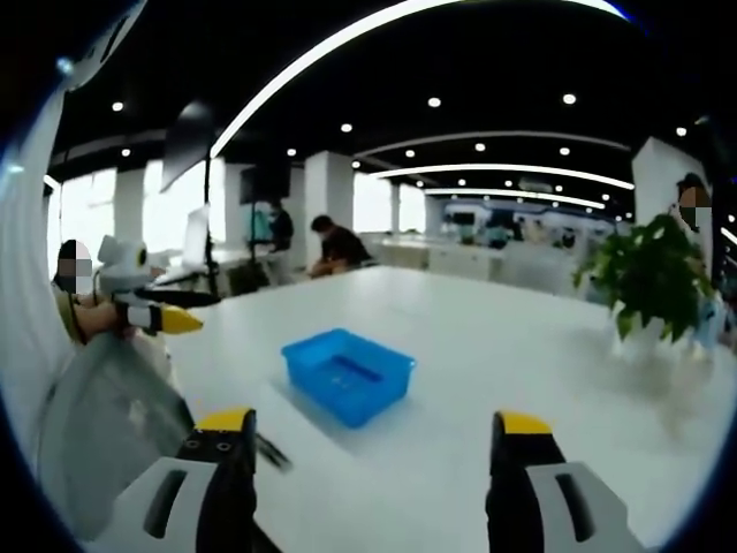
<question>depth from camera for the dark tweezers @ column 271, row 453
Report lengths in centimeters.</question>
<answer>Depth: 21 cm.</answer>
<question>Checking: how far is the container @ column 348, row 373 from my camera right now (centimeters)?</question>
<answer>It's 38 cm away.</answer>
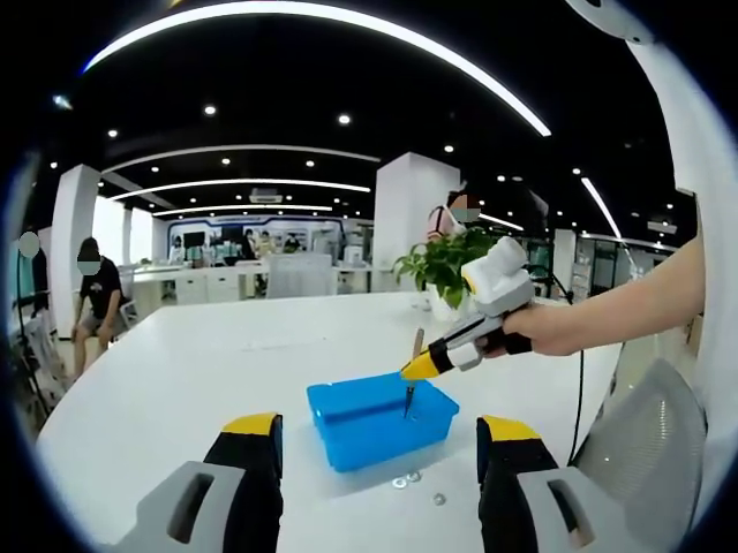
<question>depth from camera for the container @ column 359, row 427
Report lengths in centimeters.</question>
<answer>Depth: 30 cm.</answer>
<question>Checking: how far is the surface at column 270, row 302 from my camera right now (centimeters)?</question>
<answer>It's 101 cm away.</answer>
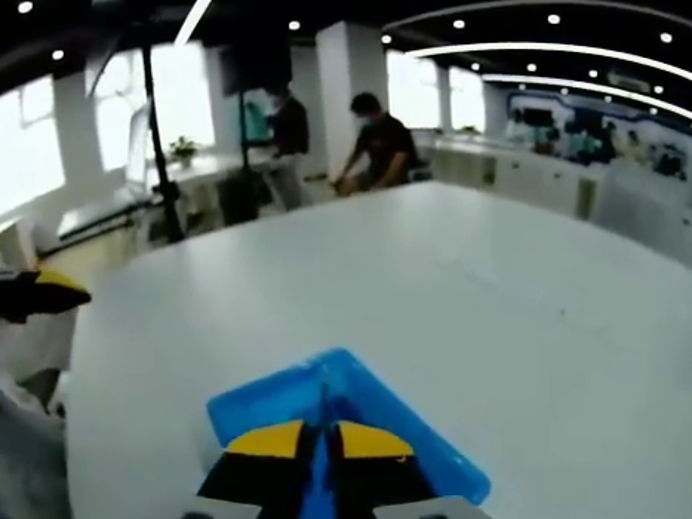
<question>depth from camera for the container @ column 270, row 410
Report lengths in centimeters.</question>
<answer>Depth: 23 cm.</answer>
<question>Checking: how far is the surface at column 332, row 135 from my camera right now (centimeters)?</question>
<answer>It's 405 cm away.</answer>
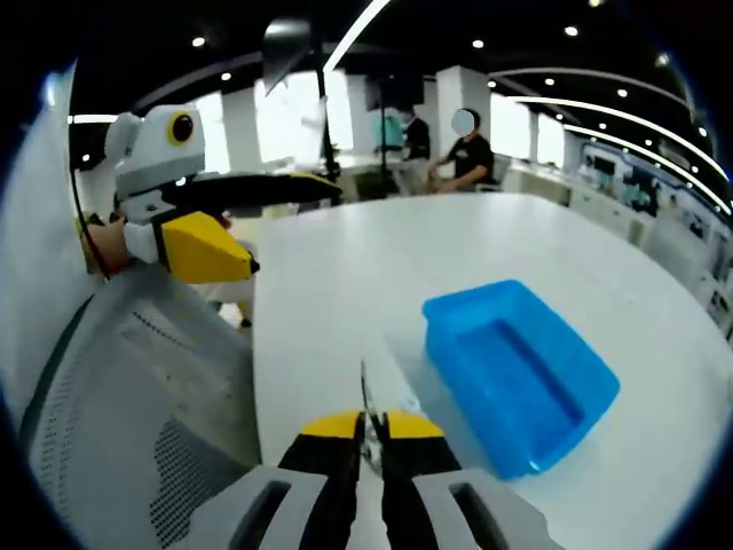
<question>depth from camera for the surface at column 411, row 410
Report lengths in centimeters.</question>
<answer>Depth: 18 cm.</answer>
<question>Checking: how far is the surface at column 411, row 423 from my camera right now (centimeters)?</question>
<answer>It's 9 cm away.</answer>
